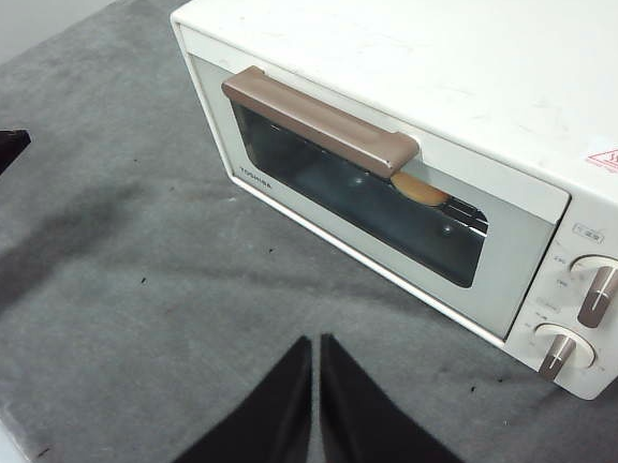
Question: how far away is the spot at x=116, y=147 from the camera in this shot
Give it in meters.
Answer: 0.592 m.

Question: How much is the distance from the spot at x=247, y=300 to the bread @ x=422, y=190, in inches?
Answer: 8.1 in.

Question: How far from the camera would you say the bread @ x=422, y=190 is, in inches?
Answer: 12.1 in.

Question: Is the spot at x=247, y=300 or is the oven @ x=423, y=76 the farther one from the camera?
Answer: The spot at x=247, y=300.

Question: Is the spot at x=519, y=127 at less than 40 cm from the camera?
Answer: Yes.

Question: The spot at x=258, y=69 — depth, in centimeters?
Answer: 32.4 cm.

